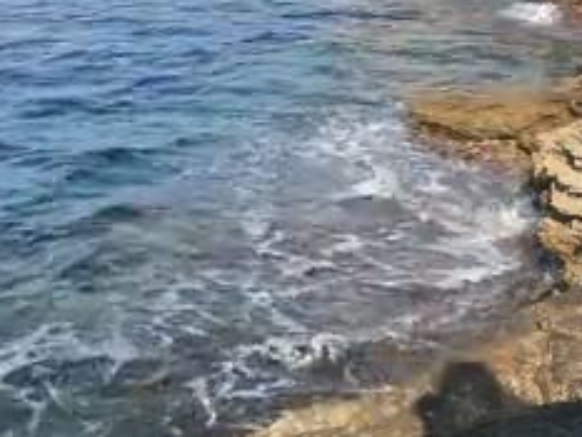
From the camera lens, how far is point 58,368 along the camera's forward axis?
424 inches

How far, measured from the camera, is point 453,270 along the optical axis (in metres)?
13.0

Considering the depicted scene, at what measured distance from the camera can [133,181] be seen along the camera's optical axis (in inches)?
637

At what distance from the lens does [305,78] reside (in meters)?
22.2

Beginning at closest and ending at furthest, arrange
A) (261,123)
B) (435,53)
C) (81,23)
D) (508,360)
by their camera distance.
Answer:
1. (508,360)
2. (261,123)
3. (435,53)
4. (81,23)

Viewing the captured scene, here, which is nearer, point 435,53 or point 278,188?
point 278,188

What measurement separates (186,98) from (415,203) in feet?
23.2

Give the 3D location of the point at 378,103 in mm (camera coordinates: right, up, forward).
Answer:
(1518, 2040, 20024)

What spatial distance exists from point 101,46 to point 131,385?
16.5 m

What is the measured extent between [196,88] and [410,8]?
9063mm

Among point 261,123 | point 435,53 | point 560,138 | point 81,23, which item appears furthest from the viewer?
point 81,23

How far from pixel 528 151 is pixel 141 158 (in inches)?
228

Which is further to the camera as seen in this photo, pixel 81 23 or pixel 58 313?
pixel 81 23

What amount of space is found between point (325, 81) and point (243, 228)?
27.1ft

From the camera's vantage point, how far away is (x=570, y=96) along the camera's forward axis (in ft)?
61.6

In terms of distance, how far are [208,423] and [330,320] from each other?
2.32 m

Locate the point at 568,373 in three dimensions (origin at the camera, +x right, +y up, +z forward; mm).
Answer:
(2245, -1276, 9389)

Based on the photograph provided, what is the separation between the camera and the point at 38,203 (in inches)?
603

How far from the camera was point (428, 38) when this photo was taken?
25174 mm

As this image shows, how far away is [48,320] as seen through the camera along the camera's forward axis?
38.7 feet

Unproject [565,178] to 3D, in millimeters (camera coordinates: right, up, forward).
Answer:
(3356, 487, 14245)

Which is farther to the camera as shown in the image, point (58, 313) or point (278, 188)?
point (278, 188)

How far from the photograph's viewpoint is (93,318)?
1186cm
